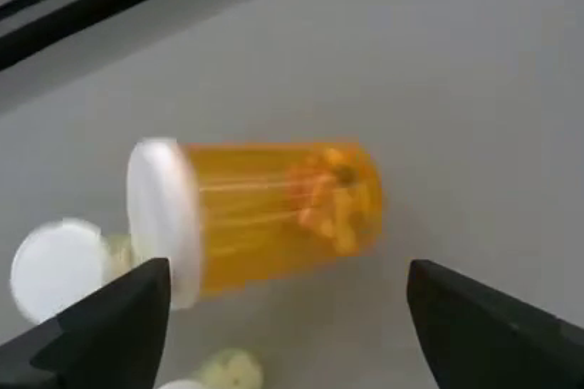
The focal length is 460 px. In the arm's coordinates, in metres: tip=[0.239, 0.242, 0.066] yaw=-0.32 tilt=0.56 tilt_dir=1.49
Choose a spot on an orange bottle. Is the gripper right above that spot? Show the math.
Orange bottle: at (259, 215)
Going straight down, the gripper lands at: (301, 281)
Gap right in the image ≈ -0.009 m
Gap up in the image ≈ 0.016 m
Image right, in the arm's axes = (cos(yaw), sin(yaw)) = (cos(-0.32), sin(-0.32)) = (0.949, -0.315)
Image up, in the arm's axes = (-sin(yaw), cos(yaw)) = (0.315, 0.949)
Move = gap right * image right + gap up * image up = -0.009 * (0.949, -0.315) + 0.016 * (0.315, 0.949) = (-0.004, 0.018) m
Target = tip + move = (0.239, 0.242) + (-0.004, 0.018) = (0.235, 0.260) m
Length of the move = sqrt((-0.004)^2 + 0.018^2) = 0.018 m
Lined up (within 0.02 m)? 0.018 < 0.02, so yes
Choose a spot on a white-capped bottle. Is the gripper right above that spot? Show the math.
White-capped bottle: at (59, 268)
Going straight down, the gripper lands at: (301, 281)
Gap right in the image ≈ -0.058 m
Gap up in the image ≈ 0.002 m
Image right, in the arm's axes = (cos(yaw), sin(yaw)) = (cos(-0.32), sin(-0.32)) = (0.949, -0.315)
Image up, in the arm's axes = (-sin(yaw), cos(yaw)) = (0.315, 0.949)
Move = gap right * image right + gap up * image up = -0.058 * (0.949, -0.315) + 0.002 * (0.315, 0.949) = (-0.054, 0.020) m
Target = tip + move = (0.239, 0.242) + (-0.054, 0.020) = (0.185, 0.262) m
Length of the move = sqrt((-0.054)^2 + 0.020^2) = 0.058 m
Lined up (within 0.02 m)? 0.058 >= 0.02, so no
